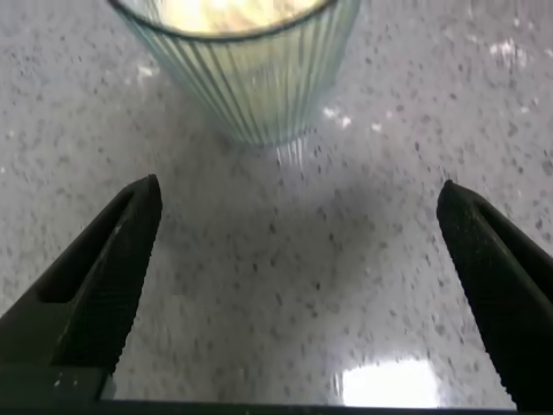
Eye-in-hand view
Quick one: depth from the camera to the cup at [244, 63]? Approximately 0.102 metres.
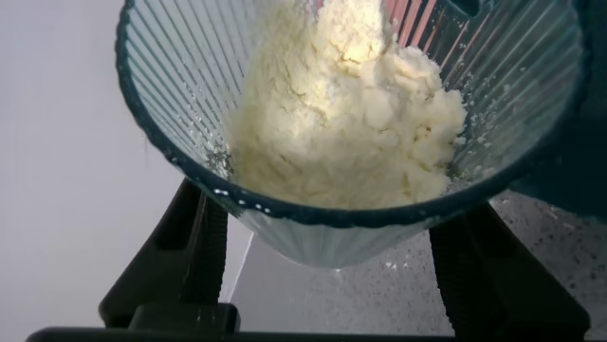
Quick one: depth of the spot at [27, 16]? Approximately 0.381 metres.
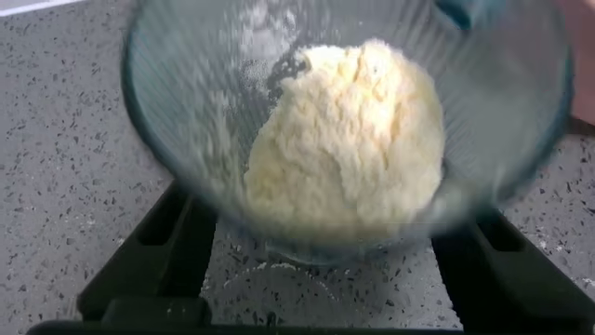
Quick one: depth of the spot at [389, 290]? Approximately 0.141 metres.
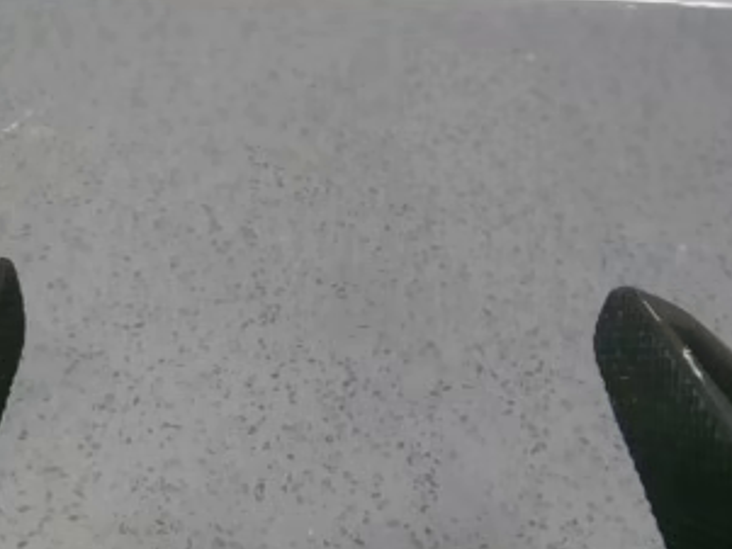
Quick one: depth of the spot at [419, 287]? Approximately 0.391 metres.
